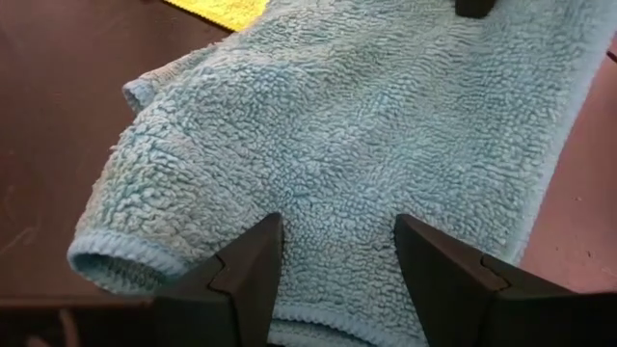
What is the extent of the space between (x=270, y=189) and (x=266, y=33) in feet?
0.222

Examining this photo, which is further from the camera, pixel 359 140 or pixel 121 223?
pixel 359 140

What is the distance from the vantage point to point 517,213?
0.357 ft

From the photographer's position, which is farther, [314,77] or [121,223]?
[314,77]

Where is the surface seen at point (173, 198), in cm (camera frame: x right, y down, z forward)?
(-4.2, 0.7, 9.5)

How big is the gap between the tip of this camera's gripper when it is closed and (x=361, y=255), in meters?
0.011

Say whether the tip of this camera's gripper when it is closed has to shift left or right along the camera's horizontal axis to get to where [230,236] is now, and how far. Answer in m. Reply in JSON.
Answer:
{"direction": "left", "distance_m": 0.036}

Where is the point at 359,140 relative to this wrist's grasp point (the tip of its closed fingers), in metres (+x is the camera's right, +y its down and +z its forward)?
(0.008, -0.033, 0.010)

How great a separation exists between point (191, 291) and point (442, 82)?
0.407ft

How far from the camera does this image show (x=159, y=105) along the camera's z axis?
0.105 m

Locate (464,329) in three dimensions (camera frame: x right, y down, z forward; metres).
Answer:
(0.033, 0.033, 0.068)

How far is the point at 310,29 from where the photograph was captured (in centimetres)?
13.4

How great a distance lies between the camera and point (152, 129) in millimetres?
100

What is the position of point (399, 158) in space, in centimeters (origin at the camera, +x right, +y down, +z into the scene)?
(3.4, -0.7, 12.0)

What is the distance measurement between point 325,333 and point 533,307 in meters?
0.070

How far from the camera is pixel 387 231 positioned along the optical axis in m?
0.109

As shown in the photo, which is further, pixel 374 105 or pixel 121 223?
pixel 374 105

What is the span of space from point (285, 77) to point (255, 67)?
0.012 meters

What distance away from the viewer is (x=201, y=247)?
95 millimetres

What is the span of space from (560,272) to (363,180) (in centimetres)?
8.4

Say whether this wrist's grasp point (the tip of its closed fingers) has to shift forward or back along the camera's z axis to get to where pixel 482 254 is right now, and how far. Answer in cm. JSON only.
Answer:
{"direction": "back", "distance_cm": 3.5}

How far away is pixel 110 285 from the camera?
92 millimetres

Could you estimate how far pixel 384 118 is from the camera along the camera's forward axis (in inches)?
4.92

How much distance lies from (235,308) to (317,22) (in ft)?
0.395

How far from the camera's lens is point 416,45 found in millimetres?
138
